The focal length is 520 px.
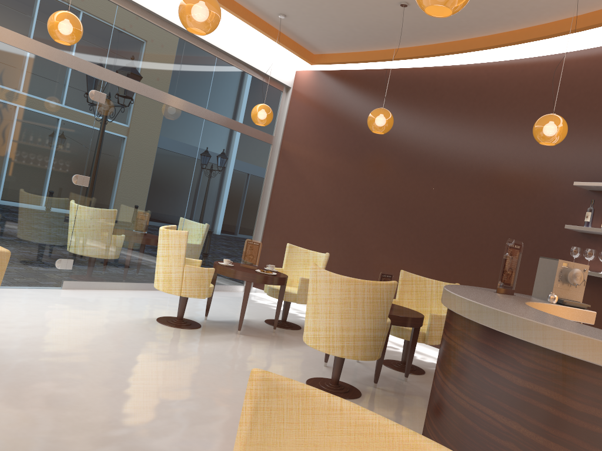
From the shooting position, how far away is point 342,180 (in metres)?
7.94

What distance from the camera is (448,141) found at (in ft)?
22.6

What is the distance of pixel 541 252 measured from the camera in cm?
574

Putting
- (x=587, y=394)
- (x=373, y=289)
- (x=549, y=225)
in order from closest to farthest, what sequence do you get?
(x=587, y=394) < (x=373, y=289) < (x=549, y=225)

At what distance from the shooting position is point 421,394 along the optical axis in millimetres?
4752

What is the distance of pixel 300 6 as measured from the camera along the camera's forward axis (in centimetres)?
657

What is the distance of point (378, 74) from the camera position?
25.5 feet

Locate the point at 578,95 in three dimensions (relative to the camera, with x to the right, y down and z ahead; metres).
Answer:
(3.02, -1.42, 5.69)

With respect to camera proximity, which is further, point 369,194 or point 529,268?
point 369,194

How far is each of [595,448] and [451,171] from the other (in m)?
5.04

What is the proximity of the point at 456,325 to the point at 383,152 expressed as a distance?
485cm

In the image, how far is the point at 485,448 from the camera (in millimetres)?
2518

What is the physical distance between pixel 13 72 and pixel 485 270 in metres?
5.64

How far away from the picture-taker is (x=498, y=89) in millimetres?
6492

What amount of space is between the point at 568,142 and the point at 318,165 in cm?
368

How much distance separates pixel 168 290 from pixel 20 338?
150 cm

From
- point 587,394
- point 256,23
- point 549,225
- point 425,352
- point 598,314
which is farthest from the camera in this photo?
point 256,23

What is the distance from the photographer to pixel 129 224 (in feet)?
22.0

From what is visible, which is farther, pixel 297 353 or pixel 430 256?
pixel 430 256

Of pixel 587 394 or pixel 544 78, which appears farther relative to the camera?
pixel 544 78

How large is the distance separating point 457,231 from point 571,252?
157 cm

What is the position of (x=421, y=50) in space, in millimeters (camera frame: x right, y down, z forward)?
(1636, -2376, 7058)

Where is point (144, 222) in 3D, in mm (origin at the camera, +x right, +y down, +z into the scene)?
(-2068, -35, 6908)
